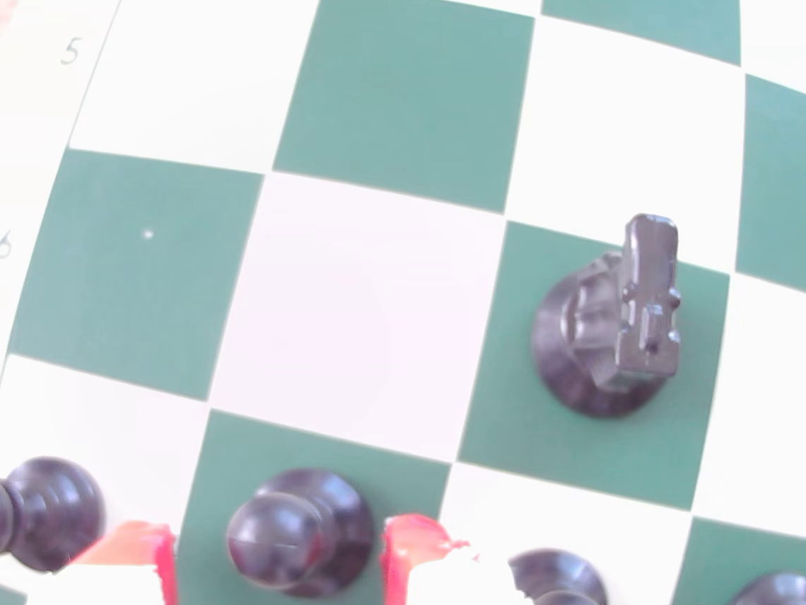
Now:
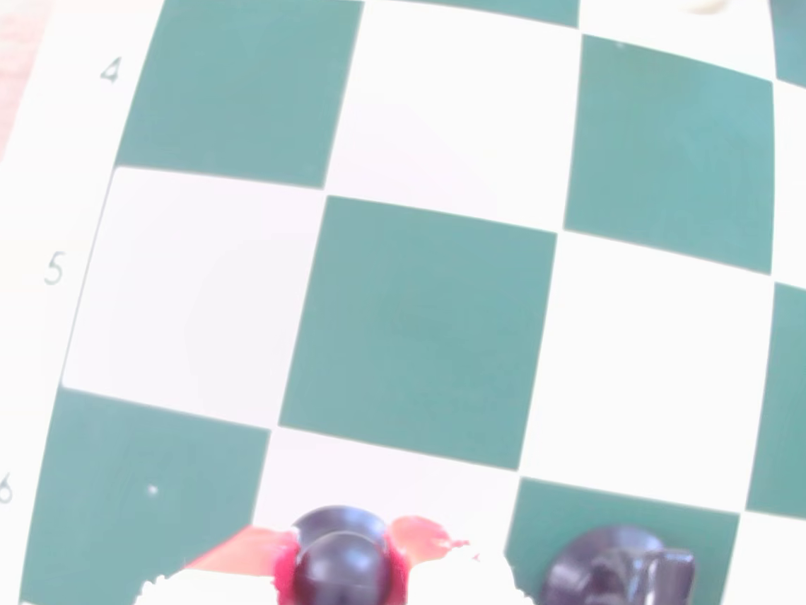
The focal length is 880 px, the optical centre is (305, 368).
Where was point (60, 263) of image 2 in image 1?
[76, 47]
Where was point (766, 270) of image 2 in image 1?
[737, 62]
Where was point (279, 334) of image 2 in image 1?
[277, 93]
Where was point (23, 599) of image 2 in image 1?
[11, 351]
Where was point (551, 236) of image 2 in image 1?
[529, 20]
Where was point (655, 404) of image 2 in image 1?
[635, 163]
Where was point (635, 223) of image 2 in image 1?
[608, 13]
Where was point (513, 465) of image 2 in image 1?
[498, 209]
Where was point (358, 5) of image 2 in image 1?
out of view
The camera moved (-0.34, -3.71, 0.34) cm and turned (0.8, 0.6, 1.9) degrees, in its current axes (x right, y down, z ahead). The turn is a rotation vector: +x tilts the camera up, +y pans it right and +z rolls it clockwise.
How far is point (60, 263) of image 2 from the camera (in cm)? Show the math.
Same point in image 1: (76, 47)
Lens distortion: too large to triangulate
Estimated depth ≈ 14.0 cm
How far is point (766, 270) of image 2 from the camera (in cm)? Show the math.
Same point in image 1: (737, 62)
Lens distortion: too large to triangulate
Estimated depth ≈ 12.1 cm
